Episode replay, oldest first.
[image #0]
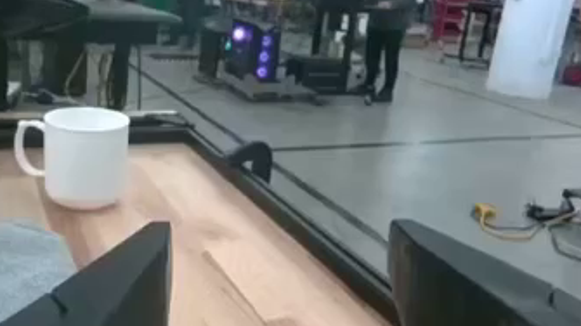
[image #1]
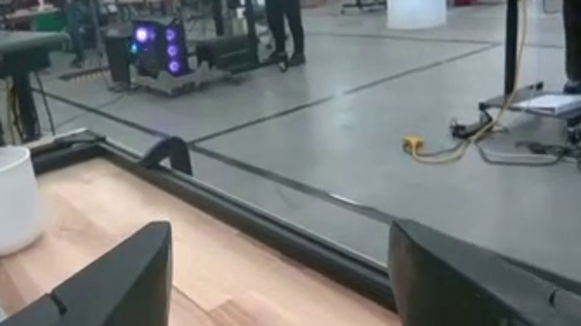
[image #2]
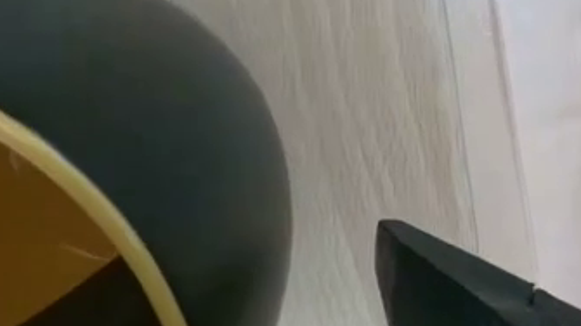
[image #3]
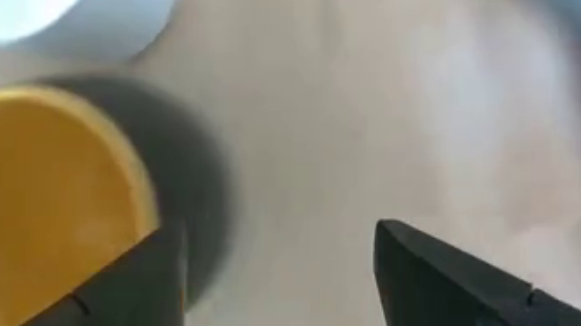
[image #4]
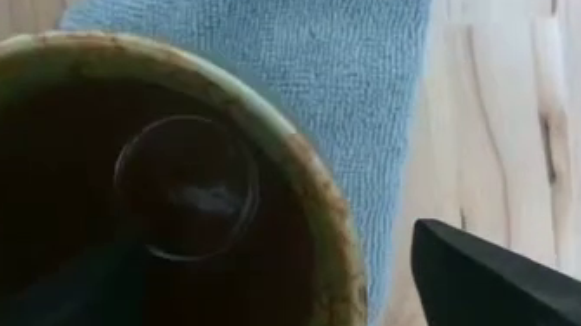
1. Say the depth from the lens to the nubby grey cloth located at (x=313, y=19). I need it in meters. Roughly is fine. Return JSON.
{"answer_m": 0.2}
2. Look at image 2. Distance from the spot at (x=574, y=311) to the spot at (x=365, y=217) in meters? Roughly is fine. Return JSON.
{"answer_m": 0.1}
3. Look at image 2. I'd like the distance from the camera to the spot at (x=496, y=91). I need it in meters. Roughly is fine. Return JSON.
{"answer_m": 0.3}
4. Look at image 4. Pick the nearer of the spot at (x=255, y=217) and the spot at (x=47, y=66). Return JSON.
{"answer": "spot at (x=47, y=66)"}
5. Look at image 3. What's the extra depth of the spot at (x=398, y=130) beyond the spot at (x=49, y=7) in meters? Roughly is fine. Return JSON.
{"answer_m": 0.2}
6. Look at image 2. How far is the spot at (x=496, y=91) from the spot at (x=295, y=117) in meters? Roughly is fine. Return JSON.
{"answer_m": 0.2}
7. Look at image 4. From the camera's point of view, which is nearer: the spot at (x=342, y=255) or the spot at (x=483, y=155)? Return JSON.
{"answer": "spot at (x=342, y=255)"}
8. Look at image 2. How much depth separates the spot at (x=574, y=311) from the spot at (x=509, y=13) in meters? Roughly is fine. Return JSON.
{"answer_m": 0.2}
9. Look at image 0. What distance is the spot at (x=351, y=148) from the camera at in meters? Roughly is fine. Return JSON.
{"answer_m": 4.1}
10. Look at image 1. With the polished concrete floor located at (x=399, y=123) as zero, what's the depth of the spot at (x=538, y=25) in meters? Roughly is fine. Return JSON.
{"answer_m": 1.4}
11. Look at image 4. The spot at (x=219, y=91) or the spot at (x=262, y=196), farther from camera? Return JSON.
{"answer": "spot at (x=262, y=196)"}
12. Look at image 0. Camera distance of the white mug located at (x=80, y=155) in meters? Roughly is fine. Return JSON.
{"answer_m": 0.5}
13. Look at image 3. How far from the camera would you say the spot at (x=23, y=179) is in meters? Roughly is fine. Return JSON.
{"answer_m": 0.2}
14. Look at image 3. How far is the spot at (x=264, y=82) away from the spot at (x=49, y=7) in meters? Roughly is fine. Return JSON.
{"answer_m": 0.1}
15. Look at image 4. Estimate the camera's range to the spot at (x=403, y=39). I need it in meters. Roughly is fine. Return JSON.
{"answer_m": 0.2}
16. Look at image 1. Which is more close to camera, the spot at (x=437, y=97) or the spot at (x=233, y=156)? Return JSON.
{"answer": "spot at (x=233, y=156)"}
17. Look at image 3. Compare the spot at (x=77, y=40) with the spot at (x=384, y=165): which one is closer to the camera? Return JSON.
{"answer": "spot at (x=77, y=40)"}
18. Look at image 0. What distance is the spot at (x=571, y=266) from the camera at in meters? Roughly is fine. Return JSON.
{"answer_m": 2.8}
